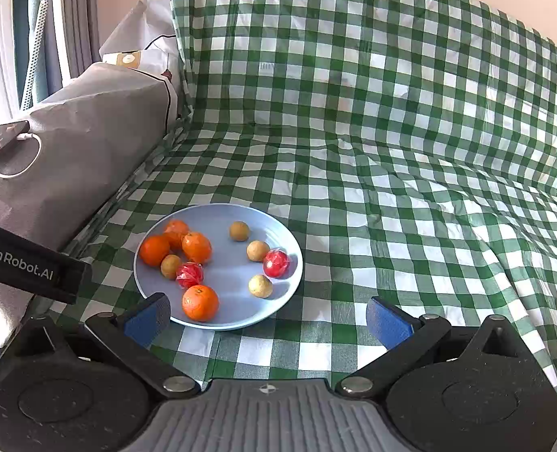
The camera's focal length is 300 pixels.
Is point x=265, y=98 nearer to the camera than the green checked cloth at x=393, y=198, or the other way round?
green checked cloth at x=393, y=198

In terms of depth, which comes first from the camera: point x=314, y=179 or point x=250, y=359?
point x=250, y=359

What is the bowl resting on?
A cloth-covered surface

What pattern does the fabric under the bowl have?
Green and white checks

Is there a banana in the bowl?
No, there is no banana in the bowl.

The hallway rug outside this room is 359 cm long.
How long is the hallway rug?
359 cm

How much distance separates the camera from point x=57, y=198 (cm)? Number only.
29.1

